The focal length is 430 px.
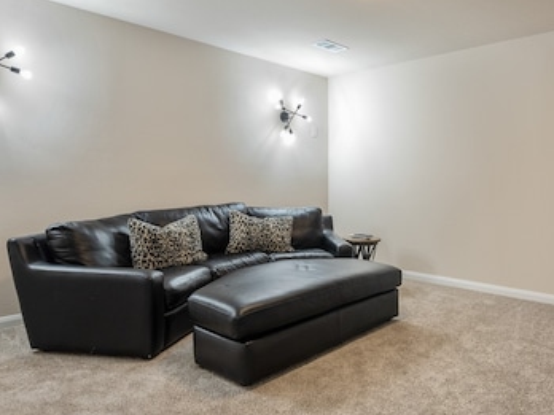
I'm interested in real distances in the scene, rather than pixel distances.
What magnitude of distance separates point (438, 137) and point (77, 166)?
342cm

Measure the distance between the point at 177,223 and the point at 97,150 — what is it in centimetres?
95

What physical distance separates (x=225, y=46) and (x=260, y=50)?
35 centimetres

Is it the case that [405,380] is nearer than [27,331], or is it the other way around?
[405,380]

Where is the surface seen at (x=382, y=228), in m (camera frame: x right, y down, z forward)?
(1.31, 0.25, 5.13)

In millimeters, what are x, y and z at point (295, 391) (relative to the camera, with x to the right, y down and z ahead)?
(109, 976, 2278)

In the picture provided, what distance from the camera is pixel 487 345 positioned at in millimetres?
2692

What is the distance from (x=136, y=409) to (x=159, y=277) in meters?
0.84

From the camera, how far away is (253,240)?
426 centimetres

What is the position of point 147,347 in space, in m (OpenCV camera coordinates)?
(-0.77, 0.87, 2.86)

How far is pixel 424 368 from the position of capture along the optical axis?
2435 millimetres

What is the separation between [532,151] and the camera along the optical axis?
3729 mm

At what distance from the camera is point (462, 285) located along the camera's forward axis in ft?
14.0

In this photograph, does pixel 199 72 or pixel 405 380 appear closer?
pixel 405 380

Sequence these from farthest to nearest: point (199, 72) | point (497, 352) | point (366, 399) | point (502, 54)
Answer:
1. point (199, 72)
2. point (502, 54)
3. point (497, 352)
4. point (366, 399)

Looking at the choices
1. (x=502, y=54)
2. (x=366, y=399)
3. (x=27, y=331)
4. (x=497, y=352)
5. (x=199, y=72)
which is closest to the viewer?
(x=366, y=399)

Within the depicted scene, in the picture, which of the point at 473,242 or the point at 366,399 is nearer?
the point at 366,399

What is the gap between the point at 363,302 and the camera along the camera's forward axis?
2.99 metres

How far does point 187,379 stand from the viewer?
2.55m

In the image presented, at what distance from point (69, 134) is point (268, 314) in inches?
98.3

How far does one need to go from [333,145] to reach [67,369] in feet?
12.9

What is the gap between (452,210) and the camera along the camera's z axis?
14.4ft

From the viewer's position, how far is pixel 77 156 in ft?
13.0
